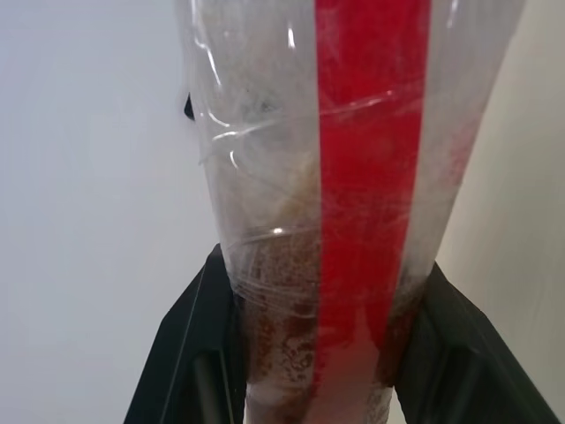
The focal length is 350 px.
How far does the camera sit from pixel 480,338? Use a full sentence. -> The distance between the lens and pixel 480,338 is 6.1 cm.
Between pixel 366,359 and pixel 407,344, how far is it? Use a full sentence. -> Going straight from pixel 407,344 to pixel 366,359 covers 0.9 cm.
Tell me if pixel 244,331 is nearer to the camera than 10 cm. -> Yep.
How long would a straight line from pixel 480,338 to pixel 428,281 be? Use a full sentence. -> As the crow flies, pixel 480,338 to pixel 428,281 is 1.3 cm.
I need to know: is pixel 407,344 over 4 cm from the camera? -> Yep.
